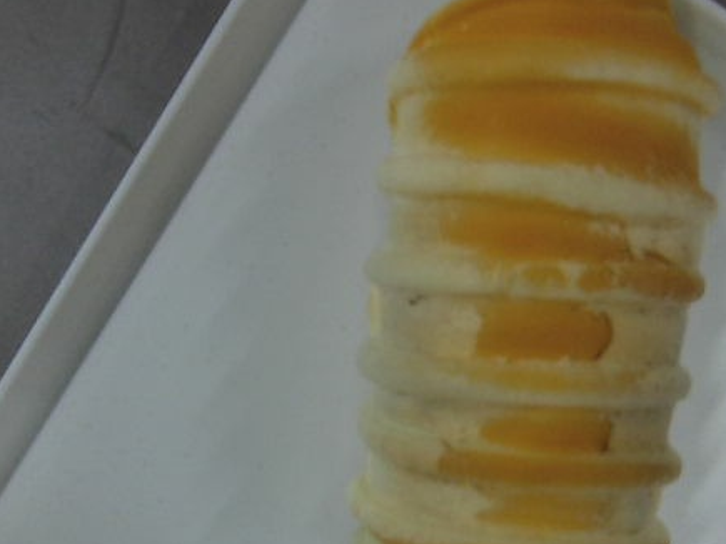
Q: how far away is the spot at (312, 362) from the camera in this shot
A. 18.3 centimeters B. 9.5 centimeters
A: A.
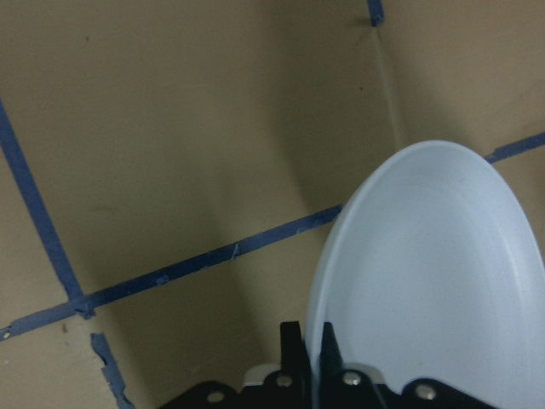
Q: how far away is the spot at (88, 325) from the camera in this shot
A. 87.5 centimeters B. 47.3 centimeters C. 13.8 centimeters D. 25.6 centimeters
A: D.
